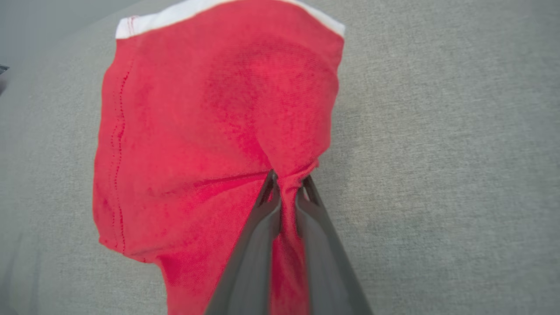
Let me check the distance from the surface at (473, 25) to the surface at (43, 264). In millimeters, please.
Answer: 421 mm
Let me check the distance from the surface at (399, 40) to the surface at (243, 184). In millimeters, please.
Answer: 156 mm
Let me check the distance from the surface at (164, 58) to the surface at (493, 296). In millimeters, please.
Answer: 242 mm
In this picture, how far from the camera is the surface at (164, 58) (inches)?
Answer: 5.6 in
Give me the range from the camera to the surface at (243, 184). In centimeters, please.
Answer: 13.4 cm
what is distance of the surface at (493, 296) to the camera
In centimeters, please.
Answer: 10.9 cm
